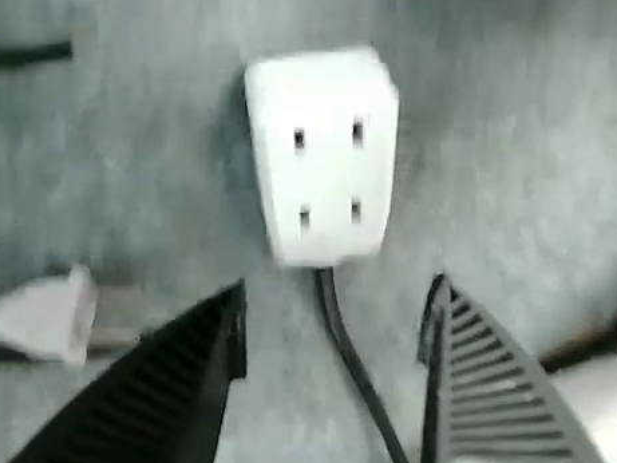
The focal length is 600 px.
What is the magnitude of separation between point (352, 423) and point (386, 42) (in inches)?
5.37

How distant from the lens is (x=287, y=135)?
0.402 ft

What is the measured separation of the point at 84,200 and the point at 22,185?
15mm

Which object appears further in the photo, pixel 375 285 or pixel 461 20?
pixel 375 285

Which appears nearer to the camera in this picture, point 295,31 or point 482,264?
point 295,31

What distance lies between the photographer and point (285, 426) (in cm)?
21.2

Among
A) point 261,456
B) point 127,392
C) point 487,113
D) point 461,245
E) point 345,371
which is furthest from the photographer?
point 261,456

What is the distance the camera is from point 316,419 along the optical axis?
212mm

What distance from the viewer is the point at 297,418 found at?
210mm

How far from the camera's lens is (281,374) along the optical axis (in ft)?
0.64

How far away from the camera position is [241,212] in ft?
0.51

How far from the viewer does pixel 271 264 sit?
0.17m

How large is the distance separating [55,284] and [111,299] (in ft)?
0.05

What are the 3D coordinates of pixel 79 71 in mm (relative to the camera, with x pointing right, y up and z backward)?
(-49, 35, -129)

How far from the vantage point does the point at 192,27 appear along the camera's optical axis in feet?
0.42

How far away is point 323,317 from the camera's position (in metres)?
0.18

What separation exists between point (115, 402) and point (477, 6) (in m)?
0.11

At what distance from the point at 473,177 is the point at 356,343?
2.56 inches

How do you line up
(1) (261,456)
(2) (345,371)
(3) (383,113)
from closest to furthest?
(3) (383,113), (2) (345,371), (1) (261,456)

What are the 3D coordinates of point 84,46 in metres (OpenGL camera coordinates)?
(-0.047, 0.039, -0.126)

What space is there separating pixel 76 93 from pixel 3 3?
0.87 inches

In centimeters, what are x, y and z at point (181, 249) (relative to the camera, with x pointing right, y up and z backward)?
(-3.4, -0.5, -16.1)

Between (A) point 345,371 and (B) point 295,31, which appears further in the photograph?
(A) point 345,371
